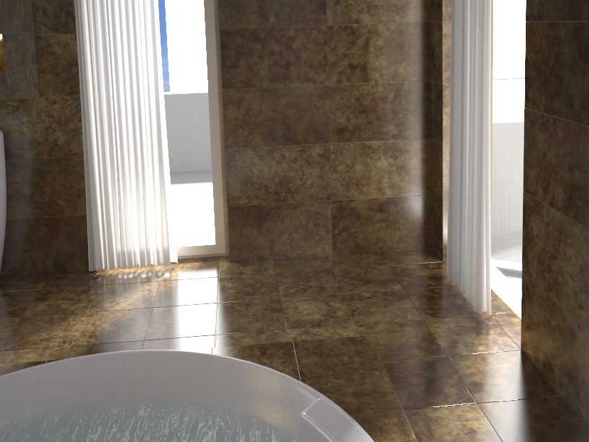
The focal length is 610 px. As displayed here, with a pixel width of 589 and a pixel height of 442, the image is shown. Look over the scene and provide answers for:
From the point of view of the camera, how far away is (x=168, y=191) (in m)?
3.70

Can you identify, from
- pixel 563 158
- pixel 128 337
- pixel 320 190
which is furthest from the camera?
pixel 320 190

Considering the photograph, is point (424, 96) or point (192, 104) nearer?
point (424, 96)

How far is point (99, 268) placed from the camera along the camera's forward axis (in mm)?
3744

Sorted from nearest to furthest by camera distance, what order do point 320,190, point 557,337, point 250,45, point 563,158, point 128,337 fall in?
point 563,158
point 557,337
point 128,337
point 250,45
point 320,190

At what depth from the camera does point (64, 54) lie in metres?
3.40

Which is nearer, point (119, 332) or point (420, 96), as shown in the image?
point (119, 332)

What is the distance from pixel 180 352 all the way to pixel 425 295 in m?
1.44

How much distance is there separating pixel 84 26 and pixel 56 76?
1.09 ft

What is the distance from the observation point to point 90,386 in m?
2.47

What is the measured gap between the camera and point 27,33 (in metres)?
3.33

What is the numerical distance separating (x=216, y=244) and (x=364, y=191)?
983 mm

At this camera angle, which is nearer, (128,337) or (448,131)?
(128,337)

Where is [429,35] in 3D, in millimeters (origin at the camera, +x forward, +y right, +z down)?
(3572, 816, -1102)

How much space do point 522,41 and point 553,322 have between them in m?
1.56

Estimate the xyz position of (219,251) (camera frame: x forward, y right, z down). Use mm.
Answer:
(3968, -474, 181)

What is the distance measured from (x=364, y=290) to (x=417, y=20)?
5.23 feet

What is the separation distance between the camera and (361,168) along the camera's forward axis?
379 cm

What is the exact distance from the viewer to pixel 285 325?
3140 millimetres

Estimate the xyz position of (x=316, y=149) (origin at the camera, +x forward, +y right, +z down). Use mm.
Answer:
(3721, 134, -431)

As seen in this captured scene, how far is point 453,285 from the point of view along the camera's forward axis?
3444 mm

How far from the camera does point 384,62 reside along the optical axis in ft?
11.8

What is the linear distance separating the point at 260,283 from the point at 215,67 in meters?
1.29
